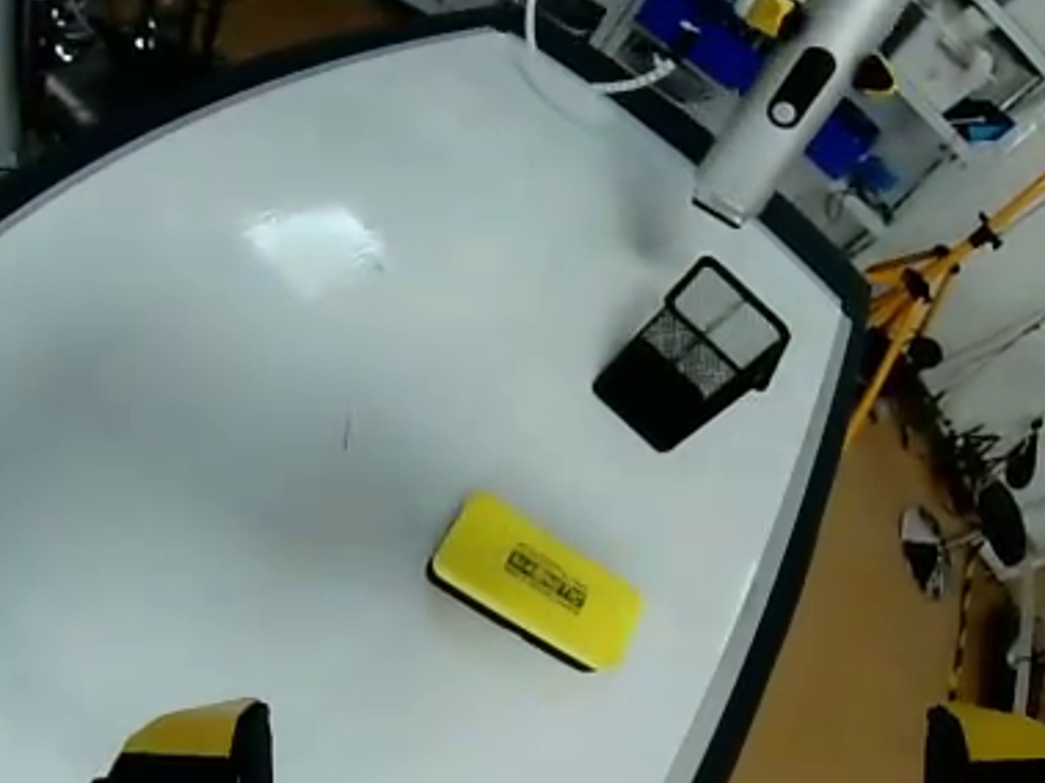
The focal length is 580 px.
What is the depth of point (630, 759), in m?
0.293
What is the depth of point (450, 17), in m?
0.548
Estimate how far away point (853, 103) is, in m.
1.775
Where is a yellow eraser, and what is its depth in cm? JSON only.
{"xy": [514, 572], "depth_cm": 27.9}
